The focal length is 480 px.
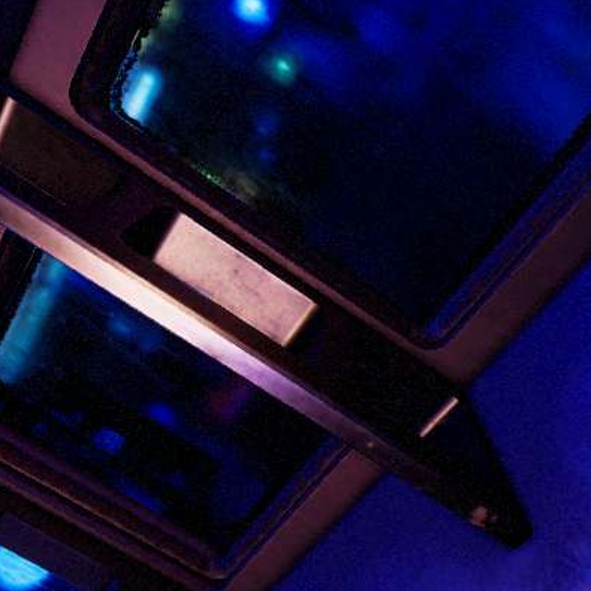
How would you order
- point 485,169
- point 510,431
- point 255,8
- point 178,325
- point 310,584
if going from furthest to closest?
point 310,584, point 485,169, point 255,8, point 510,431, point 178,325

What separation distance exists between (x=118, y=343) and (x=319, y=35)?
1.08 m

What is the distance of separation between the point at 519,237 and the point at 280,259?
62cm

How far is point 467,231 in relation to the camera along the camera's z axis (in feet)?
4.41

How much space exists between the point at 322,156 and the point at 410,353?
0.59m

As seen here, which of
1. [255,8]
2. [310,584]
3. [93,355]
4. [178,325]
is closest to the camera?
[178,325]

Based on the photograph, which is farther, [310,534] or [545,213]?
[310,534]

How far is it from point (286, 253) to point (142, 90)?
584 mm

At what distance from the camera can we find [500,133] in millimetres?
1256

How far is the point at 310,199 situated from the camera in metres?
1.35

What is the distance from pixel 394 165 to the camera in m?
1.30

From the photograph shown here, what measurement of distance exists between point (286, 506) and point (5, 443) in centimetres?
99

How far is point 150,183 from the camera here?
1.16 meters

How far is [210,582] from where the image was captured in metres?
1.68

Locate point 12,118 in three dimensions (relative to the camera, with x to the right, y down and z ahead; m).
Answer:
(-0.65, -0.40, 1.10)

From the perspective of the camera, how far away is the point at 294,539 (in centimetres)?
154

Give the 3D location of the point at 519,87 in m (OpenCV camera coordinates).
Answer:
(0.56, -0.52, 1.22)

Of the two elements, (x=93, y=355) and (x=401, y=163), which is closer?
(x=401, y=163)

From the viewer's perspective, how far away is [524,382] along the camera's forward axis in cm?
116

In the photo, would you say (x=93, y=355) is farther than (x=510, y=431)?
Yes

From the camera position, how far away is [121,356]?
1.57 meters

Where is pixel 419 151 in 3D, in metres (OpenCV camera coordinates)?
(0.33, -0.38, 1.29)

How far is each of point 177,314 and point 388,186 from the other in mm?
732
